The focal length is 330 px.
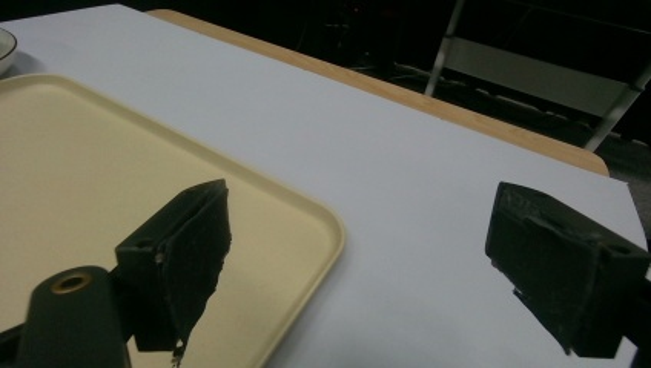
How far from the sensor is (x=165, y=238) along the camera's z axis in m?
0.065

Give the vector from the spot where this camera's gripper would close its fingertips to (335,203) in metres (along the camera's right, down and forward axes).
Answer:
(0.000, 0.010, 0.164)

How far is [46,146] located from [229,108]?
0.166 meters

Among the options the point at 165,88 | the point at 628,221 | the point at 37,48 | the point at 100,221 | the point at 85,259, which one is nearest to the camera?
the point at 85,259

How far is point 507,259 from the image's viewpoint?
0.279 feet

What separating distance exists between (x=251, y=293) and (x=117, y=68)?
0.361 m

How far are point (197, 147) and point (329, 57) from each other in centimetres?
154.6

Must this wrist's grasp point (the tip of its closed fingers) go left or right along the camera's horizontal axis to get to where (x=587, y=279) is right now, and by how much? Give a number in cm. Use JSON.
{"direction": "right", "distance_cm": 4.1}

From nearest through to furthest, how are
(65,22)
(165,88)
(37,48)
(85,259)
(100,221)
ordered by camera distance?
(85,259) → (100,221) → (165,88) → (37,48) → (65,22)

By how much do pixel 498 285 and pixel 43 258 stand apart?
0.975 feet

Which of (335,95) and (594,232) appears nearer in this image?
(594,232)

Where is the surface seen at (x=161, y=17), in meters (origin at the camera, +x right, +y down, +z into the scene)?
(-0.308, -0.314, 0.625)

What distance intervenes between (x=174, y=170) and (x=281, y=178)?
8.9cm

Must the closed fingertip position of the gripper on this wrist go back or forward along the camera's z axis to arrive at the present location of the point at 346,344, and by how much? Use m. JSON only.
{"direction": "forward", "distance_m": 0.077}

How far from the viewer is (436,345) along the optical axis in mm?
195

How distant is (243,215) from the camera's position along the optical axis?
0.823 feet

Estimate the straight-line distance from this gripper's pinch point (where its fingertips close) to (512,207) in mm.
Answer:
48

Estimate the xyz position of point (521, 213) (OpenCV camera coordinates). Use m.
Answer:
(0.047, 0.007, 0.080)

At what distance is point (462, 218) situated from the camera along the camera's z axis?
0.281 meters

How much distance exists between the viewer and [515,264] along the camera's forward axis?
8.2cm

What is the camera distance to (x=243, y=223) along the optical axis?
0.246 meters

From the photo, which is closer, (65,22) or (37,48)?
(37,48)

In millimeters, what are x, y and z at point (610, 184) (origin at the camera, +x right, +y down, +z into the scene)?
(297, 1, 344)

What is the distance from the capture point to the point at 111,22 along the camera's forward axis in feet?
1.714

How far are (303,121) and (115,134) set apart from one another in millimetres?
180

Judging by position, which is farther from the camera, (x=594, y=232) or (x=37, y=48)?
(x=37, y=48)

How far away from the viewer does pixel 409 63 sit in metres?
1.825
